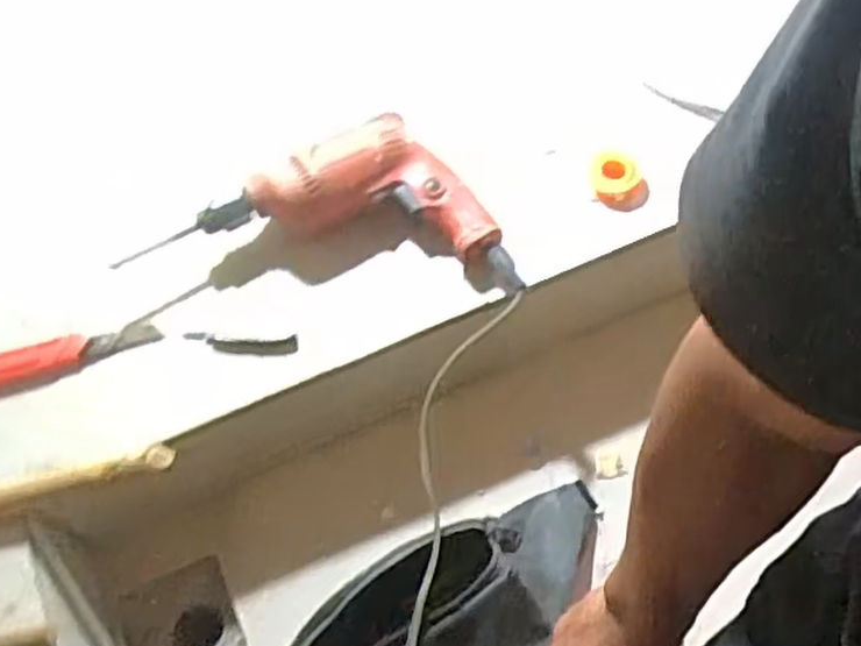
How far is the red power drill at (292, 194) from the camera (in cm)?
76.1
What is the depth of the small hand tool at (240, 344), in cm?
73.7
